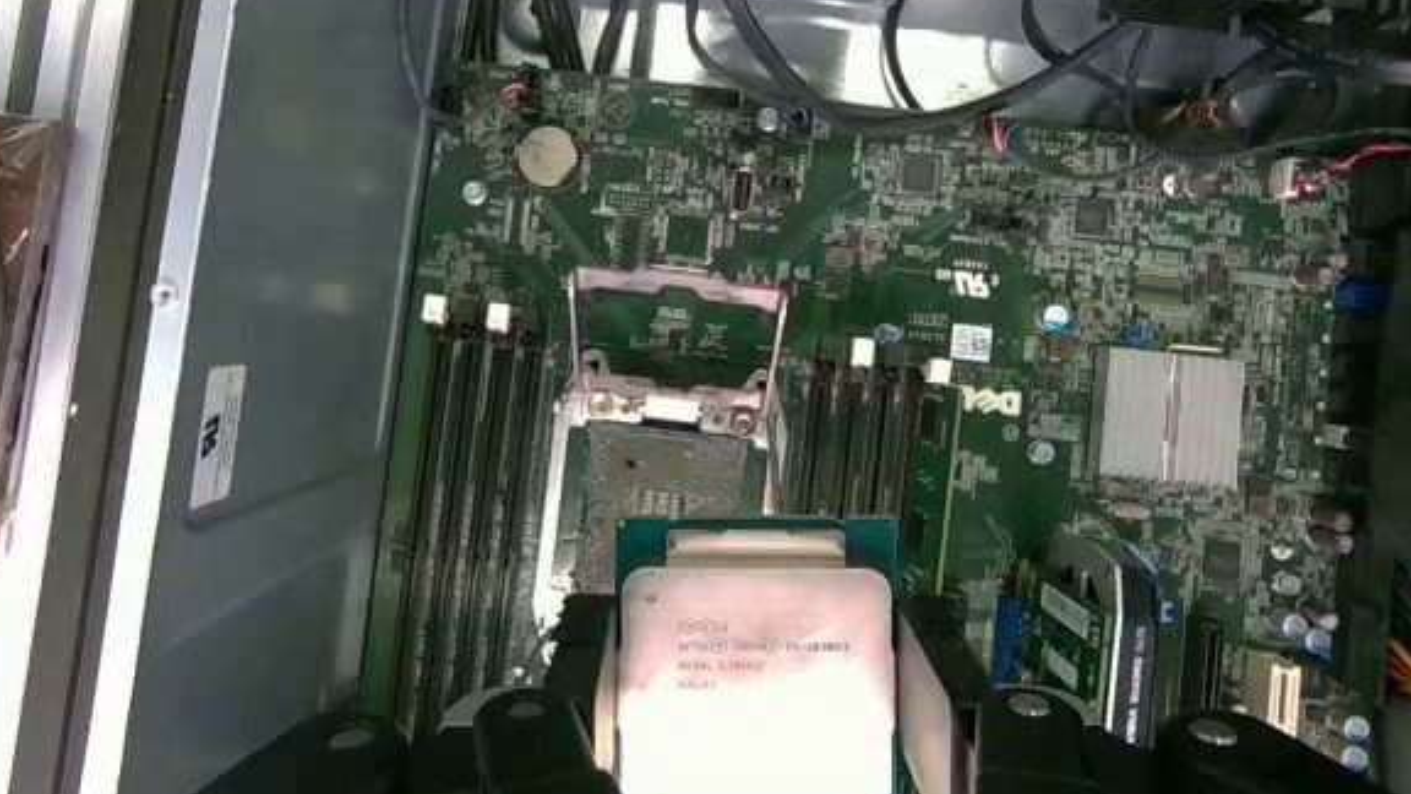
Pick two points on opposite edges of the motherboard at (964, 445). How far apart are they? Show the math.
Real size: about 30.7 cm
Edges: (401, 391), (1340, 482)
Size in pixels = sqrt((1340 - 401)^2 + (482 - 391)^2) = 943 px
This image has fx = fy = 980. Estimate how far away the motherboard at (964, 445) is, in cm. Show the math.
Depth = focal length * real size / size in pixels = 980 * 30.7 / 943 = 31.9 cm
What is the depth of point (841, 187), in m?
0.322
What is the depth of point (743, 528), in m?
0.159
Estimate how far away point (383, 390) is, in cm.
31.2
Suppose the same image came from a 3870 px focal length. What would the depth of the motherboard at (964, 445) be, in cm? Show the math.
Depth = focal length * real size / size in pixels = 3870 * 30.7 / 943 = 126.0 cm
